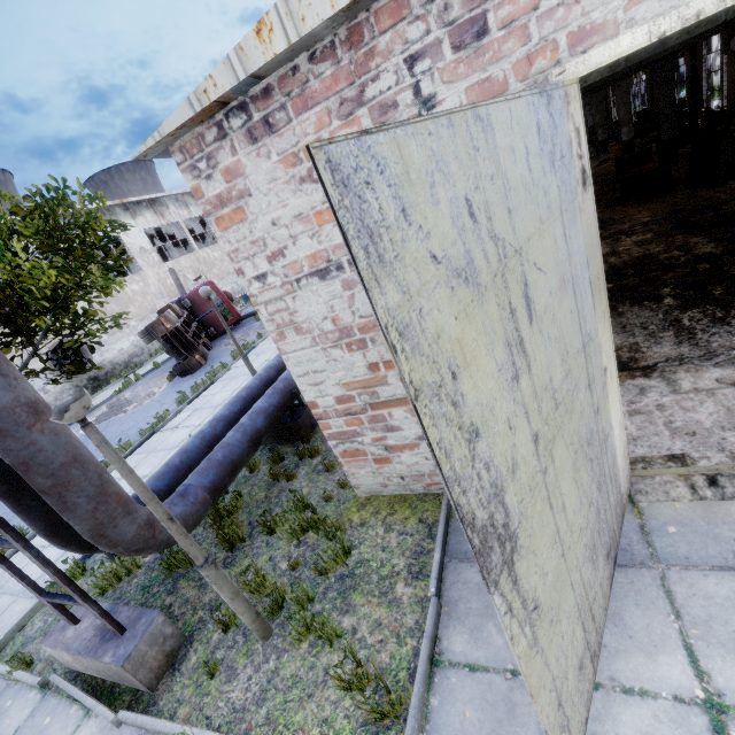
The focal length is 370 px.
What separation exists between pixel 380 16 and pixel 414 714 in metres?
5.44

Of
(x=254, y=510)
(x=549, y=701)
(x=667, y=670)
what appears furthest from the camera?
(x=254, y=510)

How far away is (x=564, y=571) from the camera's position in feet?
7.29

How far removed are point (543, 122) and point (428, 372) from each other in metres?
1.78

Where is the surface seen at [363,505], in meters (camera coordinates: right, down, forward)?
(-0.06, 2.05, 5.44)

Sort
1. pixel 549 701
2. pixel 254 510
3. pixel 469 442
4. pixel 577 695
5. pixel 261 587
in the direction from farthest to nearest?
pixel 254 510 > pixel 261 587 > pixel 577 695 > pixel 549 701 > pixel 469 442

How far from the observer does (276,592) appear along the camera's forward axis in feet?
15.1

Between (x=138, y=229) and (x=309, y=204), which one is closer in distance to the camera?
(x=309, y=204)

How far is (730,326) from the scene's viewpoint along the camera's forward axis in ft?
18.3

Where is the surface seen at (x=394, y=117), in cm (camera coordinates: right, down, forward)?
(22, -206, 303)

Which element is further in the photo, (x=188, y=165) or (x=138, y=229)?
(x=138, y=229)

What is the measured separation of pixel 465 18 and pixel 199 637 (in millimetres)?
6751

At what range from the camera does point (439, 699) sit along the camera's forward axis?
3.12 meters

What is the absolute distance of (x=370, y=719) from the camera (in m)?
3.19

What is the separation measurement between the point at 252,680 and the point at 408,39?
605 centimetres

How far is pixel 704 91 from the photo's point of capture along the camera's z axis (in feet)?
59.2

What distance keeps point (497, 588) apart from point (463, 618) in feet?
8.50

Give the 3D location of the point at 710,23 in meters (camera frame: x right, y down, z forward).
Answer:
(5.49, -5.51, 5.88)

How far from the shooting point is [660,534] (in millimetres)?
3564

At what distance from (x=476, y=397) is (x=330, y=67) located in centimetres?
309

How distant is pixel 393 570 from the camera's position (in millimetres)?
4340

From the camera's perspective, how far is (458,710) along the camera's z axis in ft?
9.89
